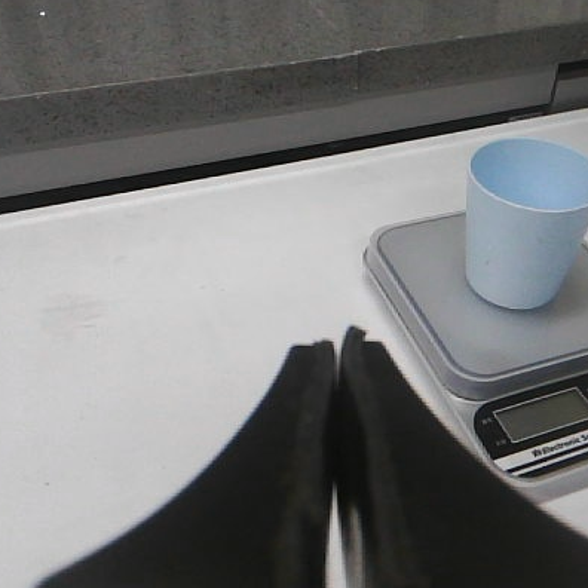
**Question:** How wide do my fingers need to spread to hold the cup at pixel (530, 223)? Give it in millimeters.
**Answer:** 64 mm or so.

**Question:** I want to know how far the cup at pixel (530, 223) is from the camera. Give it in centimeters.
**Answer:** Roughly 38.8 cm from the viewpoint.

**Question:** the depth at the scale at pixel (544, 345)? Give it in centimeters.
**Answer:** Depth: 41.7 cm.

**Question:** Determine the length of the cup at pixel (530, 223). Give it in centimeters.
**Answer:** 10.1 cm end to end.

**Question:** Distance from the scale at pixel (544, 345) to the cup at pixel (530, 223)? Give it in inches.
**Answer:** The distance is about 3.0 in.

